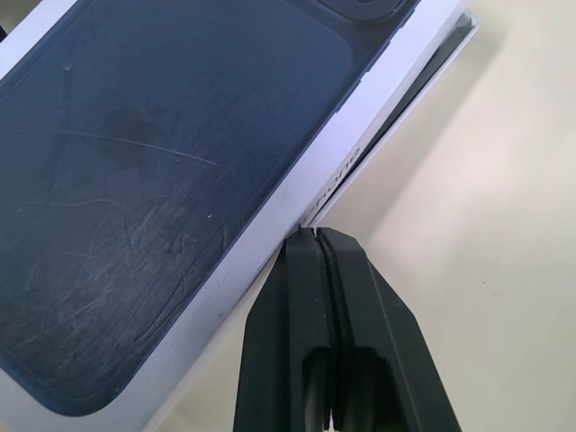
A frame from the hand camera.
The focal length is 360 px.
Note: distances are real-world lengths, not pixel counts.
Q: How much is the distance from the point at column 76, row 317 to the point at column 251, row 22? No need to be exact.
A: 9 cm
Q: Please report the distance between the lens and the point at column 76, row 317. No need to be exact.
A: 8 cm
Q: Checking: how far is the point at column 220, row 333 from the point at column 321, row 110? No need to be exact.
A: 6 cm
Q: how far apart the point at column 246, row 63 and the point at column 83, row 280
No need to be exact.
A: 7 cm
